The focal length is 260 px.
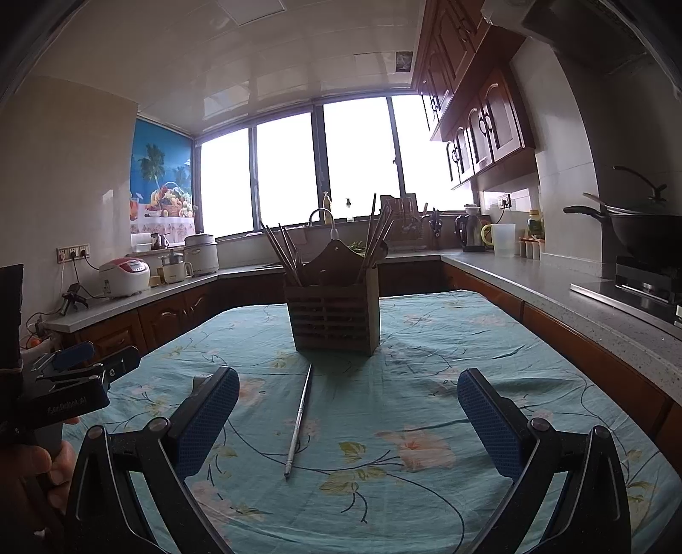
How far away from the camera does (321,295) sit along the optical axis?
393mm

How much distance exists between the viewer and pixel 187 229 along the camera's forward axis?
2013 millimetres

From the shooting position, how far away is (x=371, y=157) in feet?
6.274

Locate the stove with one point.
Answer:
(646, 283)

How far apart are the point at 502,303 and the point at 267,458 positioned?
25.02 inches

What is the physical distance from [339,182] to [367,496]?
82.82 inches

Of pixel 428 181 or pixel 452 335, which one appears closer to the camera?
pixel 452 335

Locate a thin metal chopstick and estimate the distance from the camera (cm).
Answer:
[299, 420], 24.3 cm

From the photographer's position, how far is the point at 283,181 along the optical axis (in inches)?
80.98

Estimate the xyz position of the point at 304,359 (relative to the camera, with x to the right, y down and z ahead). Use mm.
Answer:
(-64, 104, 393)

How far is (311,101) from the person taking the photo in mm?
1823

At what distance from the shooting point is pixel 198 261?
1.581 metres

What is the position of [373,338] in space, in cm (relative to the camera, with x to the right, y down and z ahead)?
(4.1, 7.1, 39.4)

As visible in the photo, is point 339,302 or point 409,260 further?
point 409,260

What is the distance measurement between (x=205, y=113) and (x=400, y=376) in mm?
2483

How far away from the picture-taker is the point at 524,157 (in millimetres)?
799

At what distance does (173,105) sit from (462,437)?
2.455 metres

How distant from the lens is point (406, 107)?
5.779ft

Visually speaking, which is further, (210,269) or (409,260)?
(210,269)
